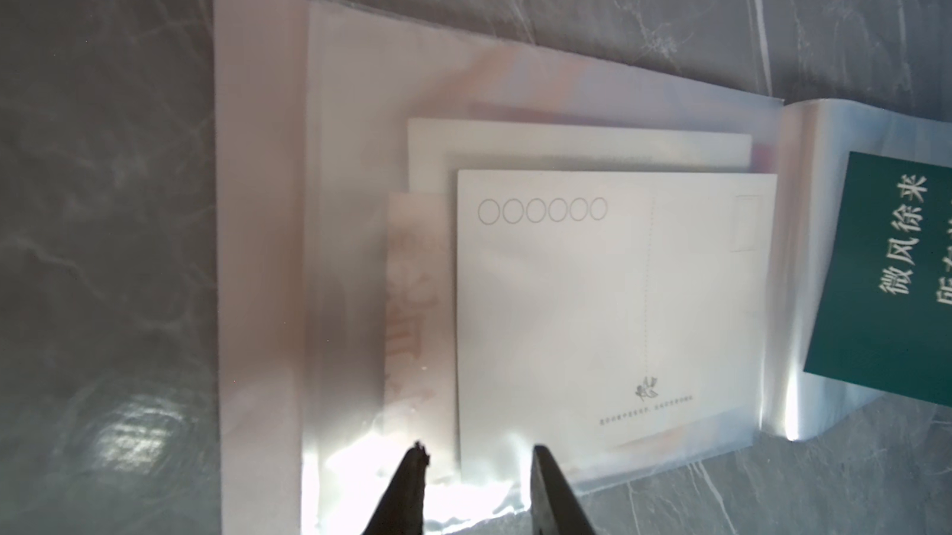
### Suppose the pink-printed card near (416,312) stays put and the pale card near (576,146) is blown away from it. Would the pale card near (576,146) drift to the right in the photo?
yes

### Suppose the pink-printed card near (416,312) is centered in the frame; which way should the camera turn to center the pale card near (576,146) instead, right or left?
right

